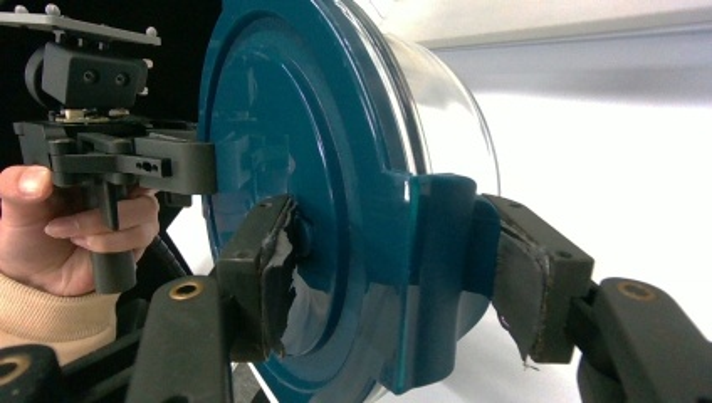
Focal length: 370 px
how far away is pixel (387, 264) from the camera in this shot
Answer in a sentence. In camera coordinates, pixel (387, 264) has a depth of 7.2 cm.
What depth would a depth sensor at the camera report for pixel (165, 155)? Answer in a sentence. Pixel (165, 155) lies at roughly 19.1 cm from the camera.
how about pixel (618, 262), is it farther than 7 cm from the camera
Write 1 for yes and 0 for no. 1
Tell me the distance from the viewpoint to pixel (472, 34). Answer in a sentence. Pixel (472, 34) appears at a camera distance of 28.4 cm.
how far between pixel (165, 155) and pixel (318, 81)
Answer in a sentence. The Euclidean distance from pixel (165, 155) to pixel (318, 81) measures 13.9 cm.
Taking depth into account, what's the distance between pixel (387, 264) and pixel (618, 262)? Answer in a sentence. The estimated distance from pixel (618, 262) to pixel (387, 264) is 13.8 cm.
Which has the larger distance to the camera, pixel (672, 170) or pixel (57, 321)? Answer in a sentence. Looking at pixel (672, 170) and pixel (57, 321), the one further back is pixel (57, 321).
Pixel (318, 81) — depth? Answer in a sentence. The distance between the lens and pixel (318, 81) is 8.6 cm.
